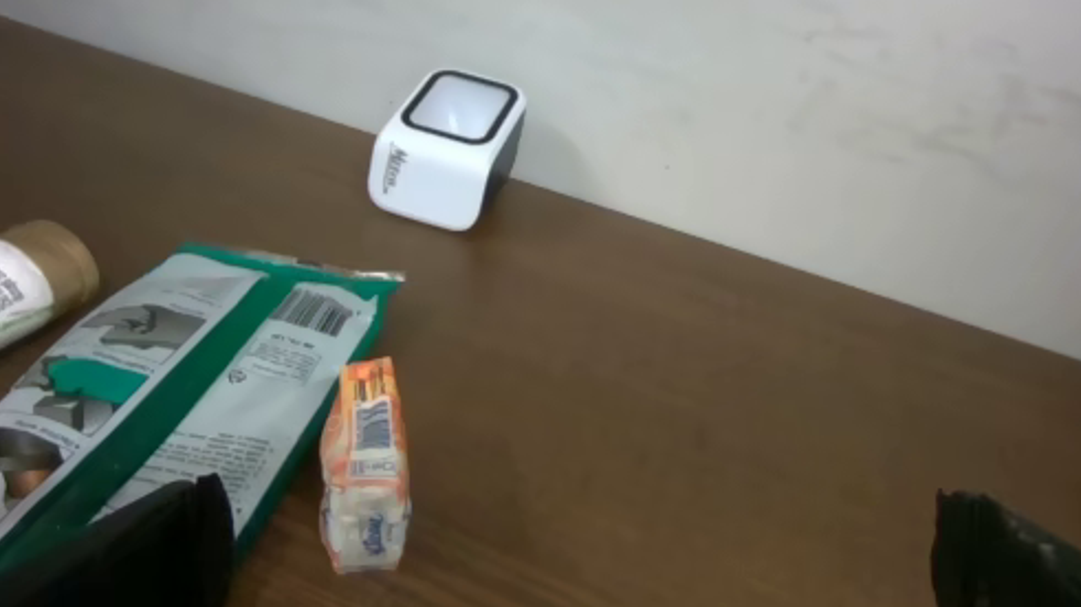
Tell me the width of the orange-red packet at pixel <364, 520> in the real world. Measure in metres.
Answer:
0.031 metres
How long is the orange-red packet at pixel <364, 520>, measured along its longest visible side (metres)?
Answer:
0.083 metres
